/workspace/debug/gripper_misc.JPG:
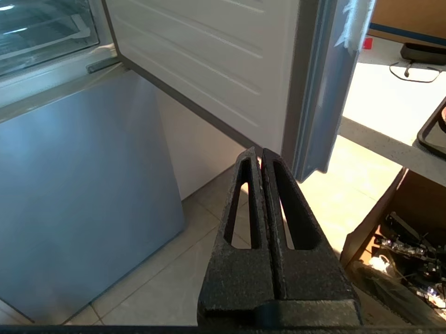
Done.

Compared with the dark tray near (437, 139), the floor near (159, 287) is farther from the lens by 715 mm.
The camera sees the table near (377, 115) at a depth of 506 mm.
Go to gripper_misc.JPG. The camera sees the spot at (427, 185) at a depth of 1083 mm.
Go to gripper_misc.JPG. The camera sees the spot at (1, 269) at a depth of 809 mm.
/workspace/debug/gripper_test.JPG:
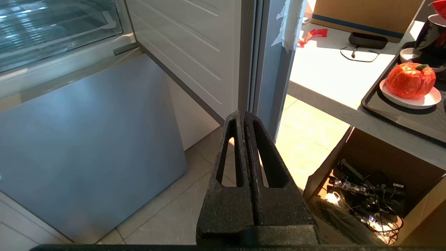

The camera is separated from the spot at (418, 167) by 1070 mm.
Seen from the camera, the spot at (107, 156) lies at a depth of 868 mm.
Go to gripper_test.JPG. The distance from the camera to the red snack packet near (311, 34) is 686 mm.
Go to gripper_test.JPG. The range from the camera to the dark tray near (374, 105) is 469 mm.
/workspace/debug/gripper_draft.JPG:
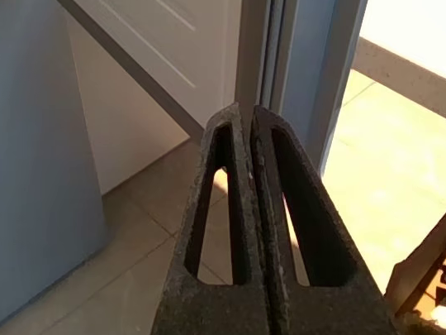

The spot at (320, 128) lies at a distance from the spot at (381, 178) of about 1153 mm.
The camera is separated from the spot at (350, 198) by 1488 mm.
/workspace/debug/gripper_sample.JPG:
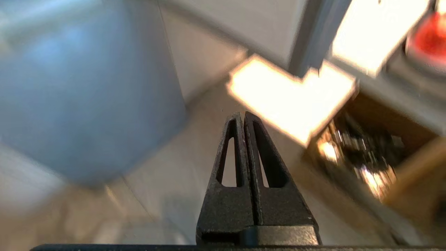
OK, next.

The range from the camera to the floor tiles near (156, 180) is 1173 mm.
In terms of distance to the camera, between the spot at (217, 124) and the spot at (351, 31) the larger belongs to the spot at (217, 124).
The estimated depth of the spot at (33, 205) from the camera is 972 mm.
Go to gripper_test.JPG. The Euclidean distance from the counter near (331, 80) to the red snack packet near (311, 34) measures 232 mm.
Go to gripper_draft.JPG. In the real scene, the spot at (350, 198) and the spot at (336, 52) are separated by 1136 mm, point to point.
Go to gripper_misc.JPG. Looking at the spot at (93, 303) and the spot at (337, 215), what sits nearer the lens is the spot at (93, 303).
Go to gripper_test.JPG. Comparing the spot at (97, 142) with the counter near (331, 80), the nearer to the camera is the counter near (331, 80).
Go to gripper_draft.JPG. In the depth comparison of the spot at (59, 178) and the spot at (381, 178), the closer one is the spot at (59, 178).
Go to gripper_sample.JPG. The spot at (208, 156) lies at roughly 1236 mm from the camera.
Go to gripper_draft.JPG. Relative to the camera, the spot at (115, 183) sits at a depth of 1350 mm.
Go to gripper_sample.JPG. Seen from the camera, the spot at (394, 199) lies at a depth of 1032 mm.
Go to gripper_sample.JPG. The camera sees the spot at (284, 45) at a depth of 409 mm.
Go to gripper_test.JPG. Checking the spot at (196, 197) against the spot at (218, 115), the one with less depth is the spot at (218, 115).
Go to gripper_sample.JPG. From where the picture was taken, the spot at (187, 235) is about 1037 mm away.
